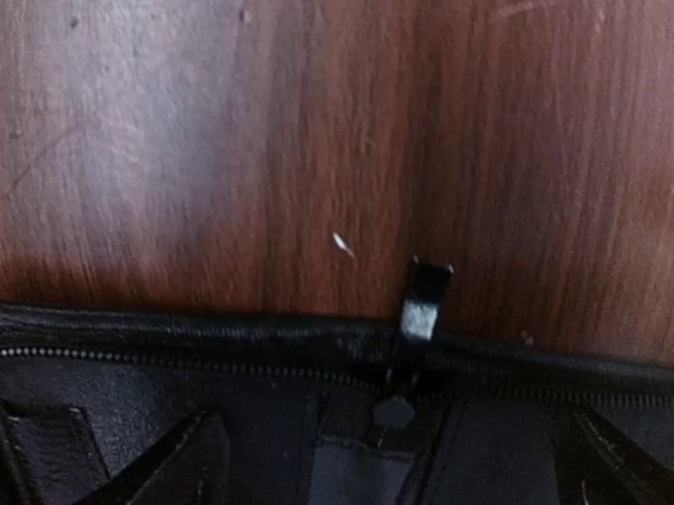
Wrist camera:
> Should the end effector go left or right so it's aligned with the black case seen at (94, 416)? Reply in plain English.
From what I can see, left.
> How far does the black case lie from the point of view of this shot? Use cm. Reply in plain English.
Its depth is about 8.8 cm.
